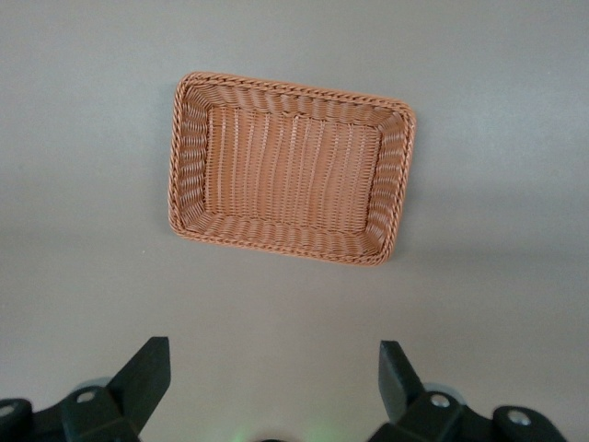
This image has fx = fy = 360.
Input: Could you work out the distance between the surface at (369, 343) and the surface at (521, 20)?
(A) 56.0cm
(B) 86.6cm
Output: A
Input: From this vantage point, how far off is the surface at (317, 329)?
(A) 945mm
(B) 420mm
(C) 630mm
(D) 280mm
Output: C
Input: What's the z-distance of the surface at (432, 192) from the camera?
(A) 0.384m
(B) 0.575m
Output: B
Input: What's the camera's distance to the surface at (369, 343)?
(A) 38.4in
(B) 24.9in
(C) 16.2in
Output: B
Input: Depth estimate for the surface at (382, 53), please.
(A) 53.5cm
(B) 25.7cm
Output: A
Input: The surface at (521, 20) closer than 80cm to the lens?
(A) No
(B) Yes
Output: B
